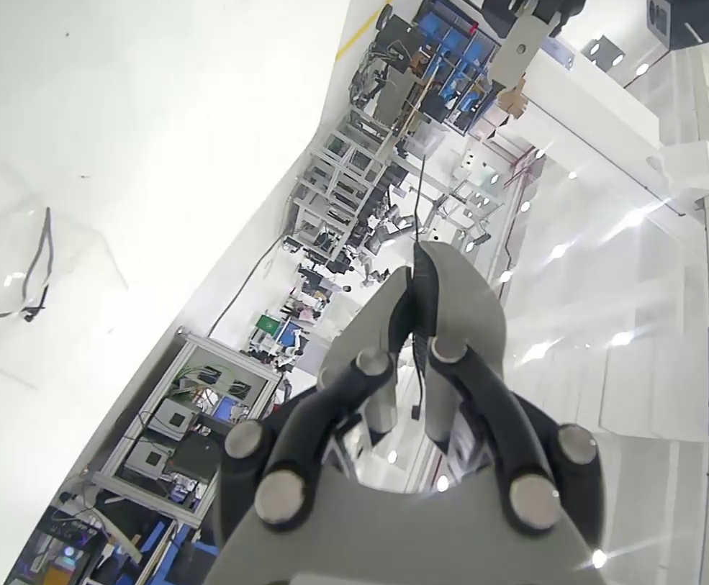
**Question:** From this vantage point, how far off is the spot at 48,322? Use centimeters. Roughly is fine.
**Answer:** 31

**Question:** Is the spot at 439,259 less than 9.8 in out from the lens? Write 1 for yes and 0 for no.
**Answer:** 1

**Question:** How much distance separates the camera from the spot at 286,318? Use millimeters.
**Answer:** 6118

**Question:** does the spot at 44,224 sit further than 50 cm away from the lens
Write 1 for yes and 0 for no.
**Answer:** 0

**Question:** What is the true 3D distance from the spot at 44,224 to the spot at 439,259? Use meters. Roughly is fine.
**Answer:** 0.28

